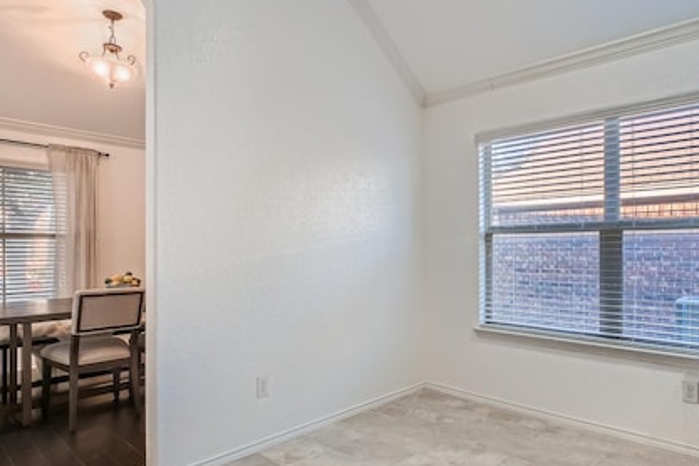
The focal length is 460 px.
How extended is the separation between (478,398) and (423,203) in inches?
64.9

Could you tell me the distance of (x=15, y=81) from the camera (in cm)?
446

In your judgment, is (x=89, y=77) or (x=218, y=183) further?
(x=89, y=77)

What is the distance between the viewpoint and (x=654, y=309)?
2715 millimetres

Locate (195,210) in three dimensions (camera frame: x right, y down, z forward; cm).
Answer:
(-81, -12, 252)

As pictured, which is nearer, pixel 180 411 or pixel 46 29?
pixel 180 411

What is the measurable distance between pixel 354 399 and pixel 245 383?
96cm

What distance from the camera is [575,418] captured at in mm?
2971

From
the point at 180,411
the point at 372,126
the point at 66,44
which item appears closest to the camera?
the point at 180,411

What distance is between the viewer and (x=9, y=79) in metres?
4.43

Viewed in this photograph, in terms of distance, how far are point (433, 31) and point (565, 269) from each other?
6.38ft

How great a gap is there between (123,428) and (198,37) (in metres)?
2.54

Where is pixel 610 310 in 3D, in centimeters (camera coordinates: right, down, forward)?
(171, 51, 290)

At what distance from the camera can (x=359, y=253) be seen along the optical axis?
3409 mm

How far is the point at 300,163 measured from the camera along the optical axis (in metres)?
3.04

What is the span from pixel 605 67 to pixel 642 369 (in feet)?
6.31

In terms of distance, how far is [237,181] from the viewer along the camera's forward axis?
8.86 feet

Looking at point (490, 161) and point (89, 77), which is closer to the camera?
point (490, 161)

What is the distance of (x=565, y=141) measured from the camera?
315 cm

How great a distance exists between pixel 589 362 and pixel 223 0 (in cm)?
315

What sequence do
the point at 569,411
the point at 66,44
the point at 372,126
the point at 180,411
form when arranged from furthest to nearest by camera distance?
the point at 66,44 → the point at 372,126 → the point at 569,411 → the point at 180,411

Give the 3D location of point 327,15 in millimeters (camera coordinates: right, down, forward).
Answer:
(-136, -1483, 3248)

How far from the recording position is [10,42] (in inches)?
161
